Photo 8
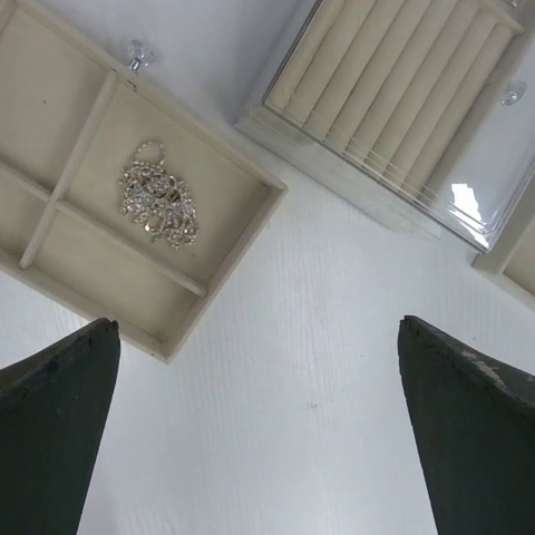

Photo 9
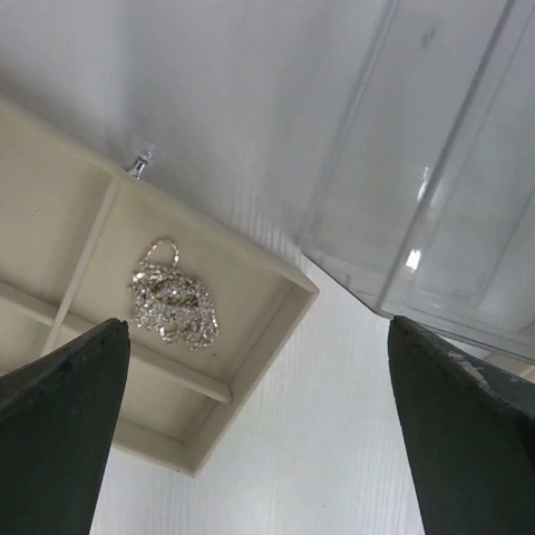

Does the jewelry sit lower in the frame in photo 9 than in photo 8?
Yes.
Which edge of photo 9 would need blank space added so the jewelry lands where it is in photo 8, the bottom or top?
Bottom.
